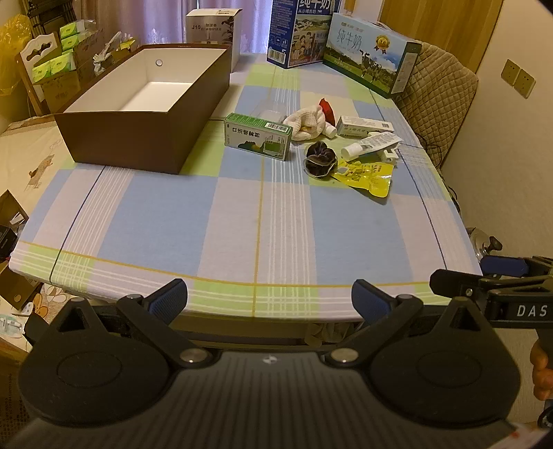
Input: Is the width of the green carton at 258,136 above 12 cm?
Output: No.
